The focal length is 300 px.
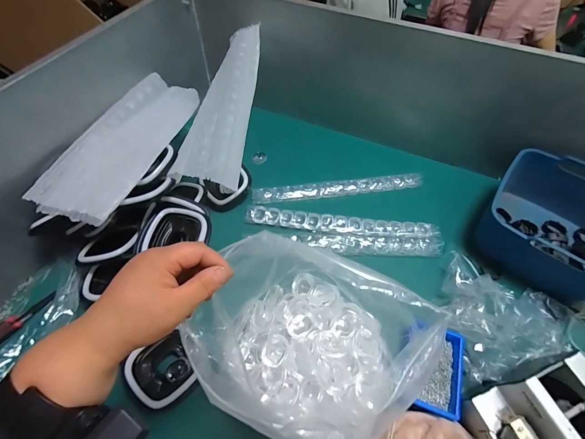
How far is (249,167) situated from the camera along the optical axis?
92.5cm

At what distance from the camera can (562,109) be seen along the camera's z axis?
71.6 cm

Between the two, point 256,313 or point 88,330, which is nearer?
point 88,330

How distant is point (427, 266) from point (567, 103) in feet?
1.672

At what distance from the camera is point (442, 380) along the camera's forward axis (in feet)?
1.799

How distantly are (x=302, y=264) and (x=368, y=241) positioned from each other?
11.15 inches

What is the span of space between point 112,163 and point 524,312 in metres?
0.925

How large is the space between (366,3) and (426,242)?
1114 mm

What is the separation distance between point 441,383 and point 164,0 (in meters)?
1.034

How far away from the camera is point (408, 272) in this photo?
0.700m

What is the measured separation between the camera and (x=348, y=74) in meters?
0.947

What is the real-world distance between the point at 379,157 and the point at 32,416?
0.938 metres

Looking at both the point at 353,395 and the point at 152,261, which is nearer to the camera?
the point at 152,261

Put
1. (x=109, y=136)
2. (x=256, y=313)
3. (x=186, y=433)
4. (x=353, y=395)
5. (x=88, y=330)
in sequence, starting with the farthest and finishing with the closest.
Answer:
(x=109, y=136) > (x=186, y=433) > (x=256, y=313) > (x=353, y=395) > (x=88, y=330)

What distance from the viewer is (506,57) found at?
79.7 cm

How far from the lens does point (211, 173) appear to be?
68.2 cm

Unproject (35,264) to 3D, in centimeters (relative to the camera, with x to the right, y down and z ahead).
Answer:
(-56.9, 9.9, 66.1)

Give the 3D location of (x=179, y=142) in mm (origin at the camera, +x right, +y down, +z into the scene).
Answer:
(-270, -184, 714)

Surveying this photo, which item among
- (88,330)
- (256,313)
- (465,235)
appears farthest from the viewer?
(465,235)

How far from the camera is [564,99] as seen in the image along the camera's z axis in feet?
2.340

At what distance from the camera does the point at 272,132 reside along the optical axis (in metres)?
0.929

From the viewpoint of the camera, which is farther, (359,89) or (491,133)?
(359,89)

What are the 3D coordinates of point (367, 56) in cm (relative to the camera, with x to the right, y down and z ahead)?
(23.3, -50.5, 92.7)
